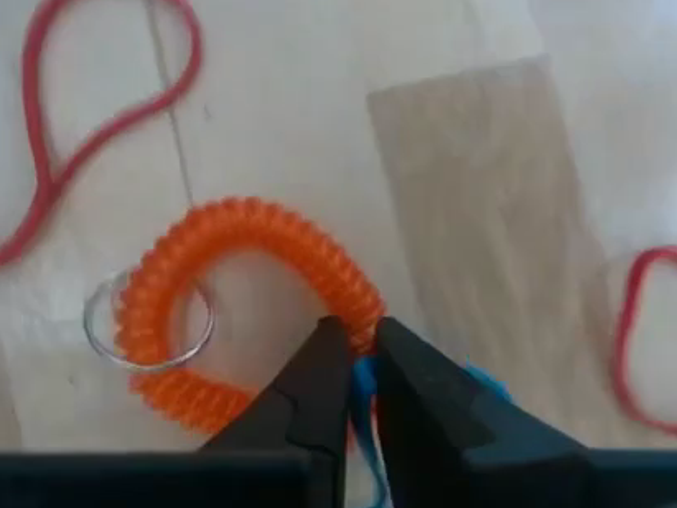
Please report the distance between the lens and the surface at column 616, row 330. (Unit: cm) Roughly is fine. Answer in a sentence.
In camera coordinates, the surface at column 616, row 330 has a depth of 13 centimetres.
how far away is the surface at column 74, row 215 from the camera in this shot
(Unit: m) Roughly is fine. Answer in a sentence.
The camera is separated from the surface at column 74, row 215 by 0.11 metres.
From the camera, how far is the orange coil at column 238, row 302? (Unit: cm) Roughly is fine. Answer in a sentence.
The orange coil at column 238, row 302 has a depth from the camera of 11 centimetres.
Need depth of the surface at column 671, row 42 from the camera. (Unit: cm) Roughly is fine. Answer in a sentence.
From the viewpoint of this photo, the surface at column 671, row 42 is 13 centimetres away.
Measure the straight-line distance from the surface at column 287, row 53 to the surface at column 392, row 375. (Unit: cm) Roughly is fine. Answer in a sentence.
The surface at column 392, row 375 lies at a distance from the surface at column 287, row 53 of about 7 centimetres.
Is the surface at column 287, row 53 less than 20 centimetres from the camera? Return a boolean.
True
